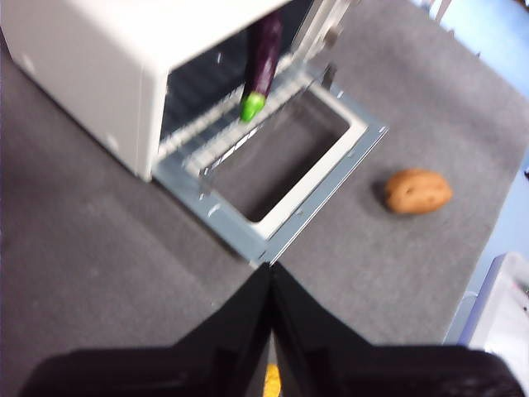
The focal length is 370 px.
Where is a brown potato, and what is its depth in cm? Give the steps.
Position in the image: (416, 190)
Endpoints: (385, 191), (451, 191)
Apparent size = 451 − 385 = 66 px
True size ≈ 9.0 cm
Distance from the camera = focal length × true size ÷ apparent size = 370 × 9.0 ÷ 66 = 50.5 cm
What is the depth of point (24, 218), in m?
0.373
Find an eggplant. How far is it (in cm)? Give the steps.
Position in the image: (265, 32)
Endpoints: (246, 64), (276, 67)
Apparent size = √((276 − 246)² + (67 − 64)²) = 30 px
True size ≈ 3.3 cm
Distance from the camera = focal length × true size ÷ apparent size = 370 × 3.3 ÷ 30 = 40.7 cm
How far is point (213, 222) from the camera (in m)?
0.391
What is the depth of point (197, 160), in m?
0.418
